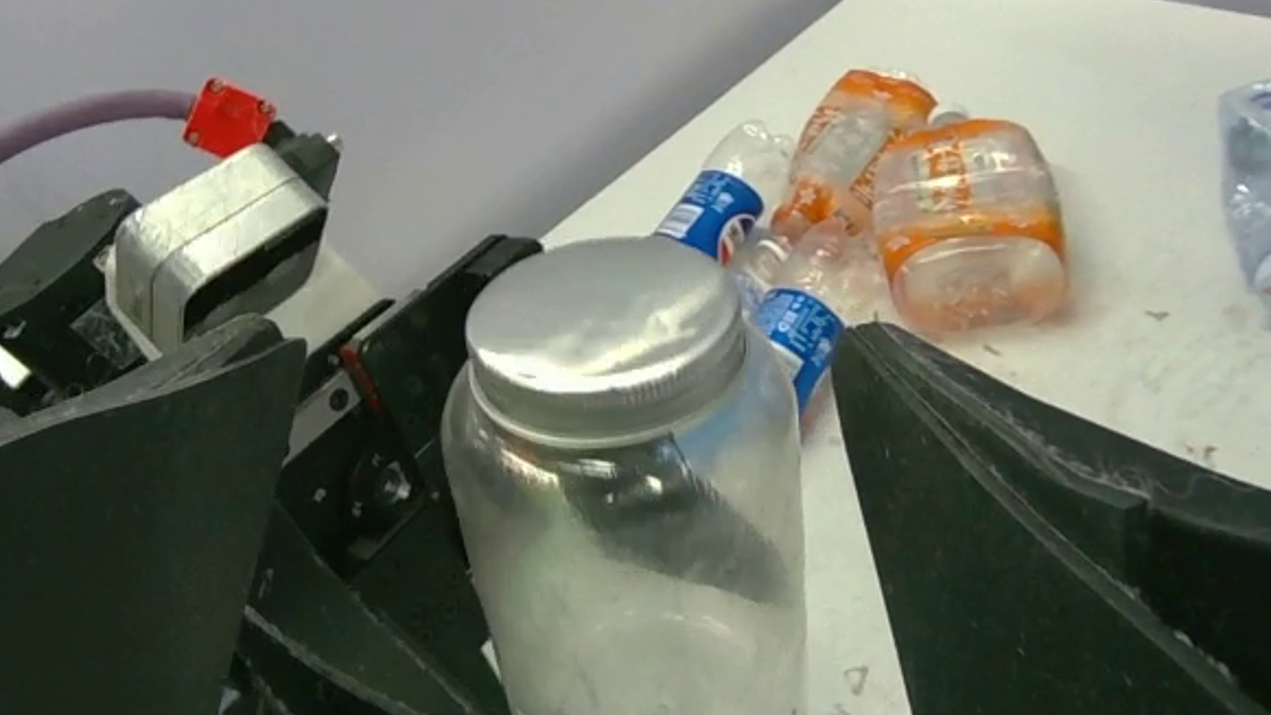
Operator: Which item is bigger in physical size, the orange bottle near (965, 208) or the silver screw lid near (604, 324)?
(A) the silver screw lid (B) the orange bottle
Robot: B
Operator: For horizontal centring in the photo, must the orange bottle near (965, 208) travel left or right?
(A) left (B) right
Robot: A
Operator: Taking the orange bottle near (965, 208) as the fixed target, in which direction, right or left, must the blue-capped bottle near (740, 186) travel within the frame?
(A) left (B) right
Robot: B
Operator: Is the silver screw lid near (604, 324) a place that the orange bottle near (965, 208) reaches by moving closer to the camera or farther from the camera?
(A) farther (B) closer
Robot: B
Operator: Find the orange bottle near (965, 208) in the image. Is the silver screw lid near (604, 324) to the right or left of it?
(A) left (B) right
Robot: A
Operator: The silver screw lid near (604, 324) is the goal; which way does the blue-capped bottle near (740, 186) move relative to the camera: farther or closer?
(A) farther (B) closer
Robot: B
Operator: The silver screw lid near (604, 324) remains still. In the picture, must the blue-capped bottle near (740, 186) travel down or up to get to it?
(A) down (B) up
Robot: A
